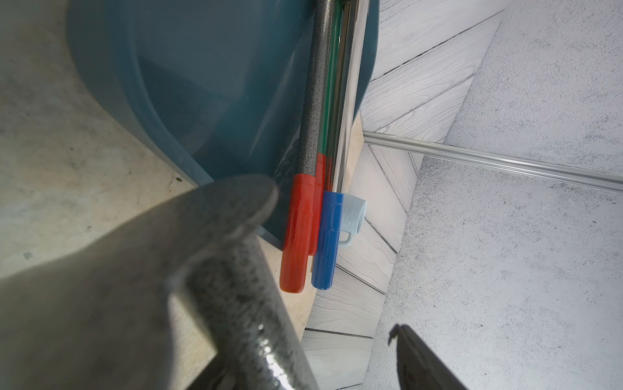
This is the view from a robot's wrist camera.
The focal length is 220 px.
The axial distance from the jaws to the red grip located at (295, 255) is 3.9 inches.
Relative to the end effector, the red grip located at (295, 255) falls on the left.
